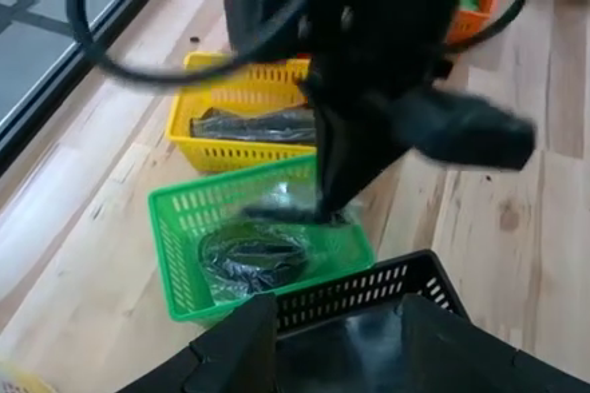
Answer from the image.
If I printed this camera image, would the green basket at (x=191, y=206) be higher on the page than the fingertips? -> yes
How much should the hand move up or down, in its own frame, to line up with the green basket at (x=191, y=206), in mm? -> 37 down
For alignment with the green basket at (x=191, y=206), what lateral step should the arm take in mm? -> 101 to the left
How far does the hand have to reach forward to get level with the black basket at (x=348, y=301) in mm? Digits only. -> 211
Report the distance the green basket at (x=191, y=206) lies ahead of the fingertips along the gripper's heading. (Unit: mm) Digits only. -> 252
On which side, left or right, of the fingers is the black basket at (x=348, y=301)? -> right
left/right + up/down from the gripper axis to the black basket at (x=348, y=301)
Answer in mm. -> 27 to the right, 103 down
